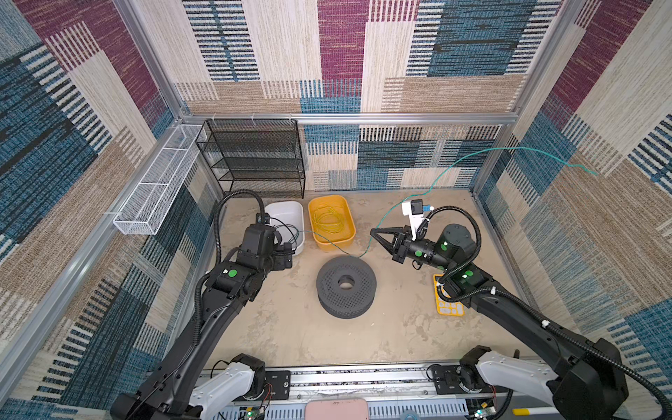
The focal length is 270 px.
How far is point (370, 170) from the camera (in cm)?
120.1
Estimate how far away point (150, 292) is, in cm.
79.3
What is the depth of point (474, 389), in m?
0.670
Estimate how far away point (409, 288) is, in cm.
93.3
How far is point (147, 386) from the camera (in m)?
0.384
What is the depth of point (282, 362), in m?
0.782
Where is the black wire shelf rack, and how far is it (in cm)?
(253, 158), 113.0 cm
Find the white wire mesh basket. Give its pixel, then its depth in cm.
(144, 213), 70.9 cm
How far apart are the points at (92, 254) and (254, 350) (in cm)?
48.2
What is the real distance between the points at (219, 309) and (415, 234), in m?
0.434
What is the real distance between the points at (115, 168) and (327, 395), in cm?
81.9
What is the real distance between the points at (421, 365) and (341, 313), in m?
0.283
